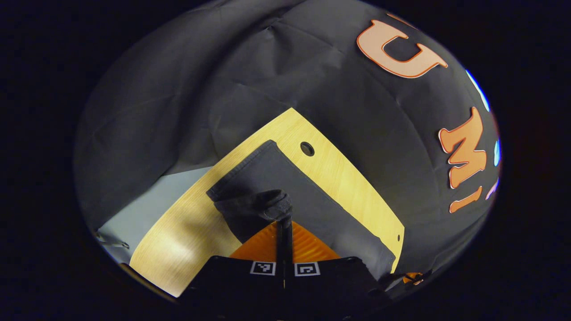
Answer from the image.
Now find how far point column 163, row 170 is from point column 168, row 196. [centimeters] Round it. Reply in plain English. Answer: Straight-line distance, point column 168, row 196 to point column 163, row 170: 19 cm.
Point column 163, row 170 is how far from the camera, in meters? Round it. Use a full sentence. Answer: The range from the camera to point column 163, row 170 is 0.60 m.
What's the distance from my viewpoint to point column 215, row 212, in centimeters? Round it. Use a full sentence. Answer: Measured from the camera, point column 215, row 212 is 22 cm away.
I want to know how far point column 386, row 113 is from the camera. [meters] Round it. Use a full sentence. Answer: From the viewpoint of this photo, point column 386, row 113 is 0.38 m away.
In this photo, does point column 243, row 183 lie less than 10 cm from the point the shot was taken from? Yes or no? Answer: no
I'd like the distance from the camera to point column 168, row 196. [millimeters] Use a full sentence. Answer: From where the picture was taken, point column 168, row 196 is about 629 mm away.
